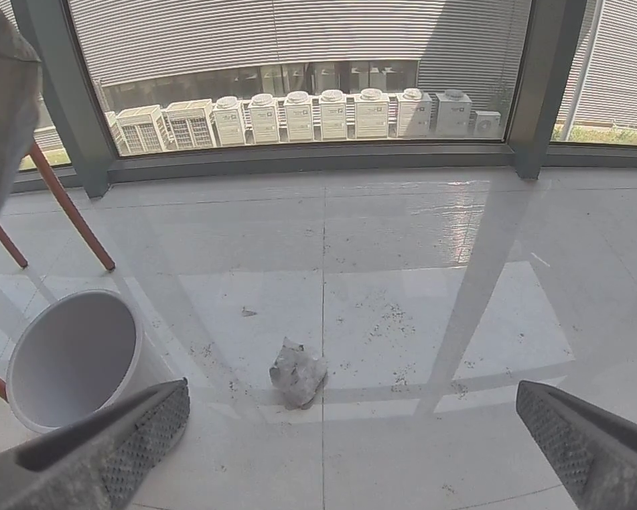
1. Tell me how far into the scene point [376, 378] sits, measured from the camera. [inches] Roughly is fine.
22 in or so.
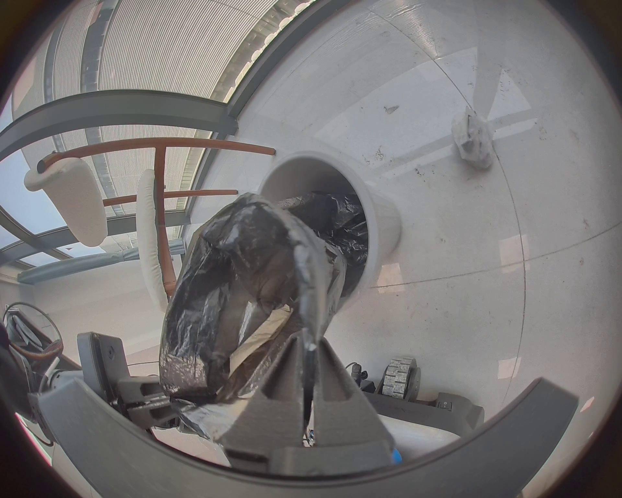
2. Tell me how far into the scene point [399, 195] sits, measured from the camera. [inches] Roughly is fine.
13 in or so.
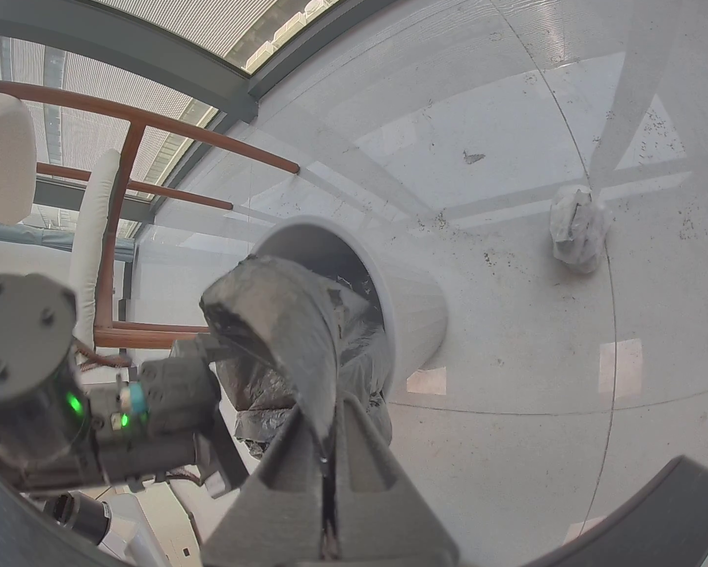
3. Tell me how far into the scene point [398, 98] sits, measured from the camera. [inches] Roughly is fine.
16 in or so.
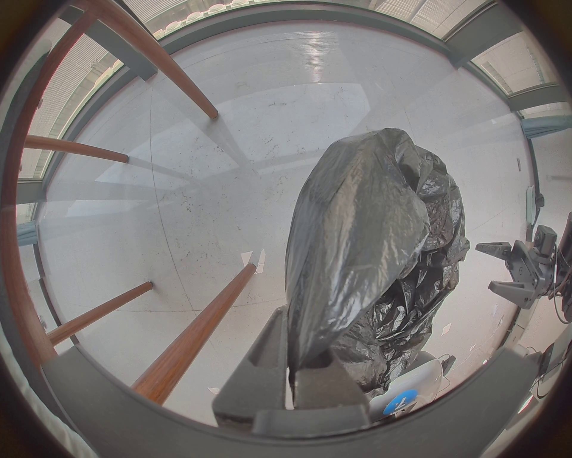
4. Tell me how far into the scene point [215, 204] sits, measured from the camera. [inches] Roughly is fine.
14 in or so.
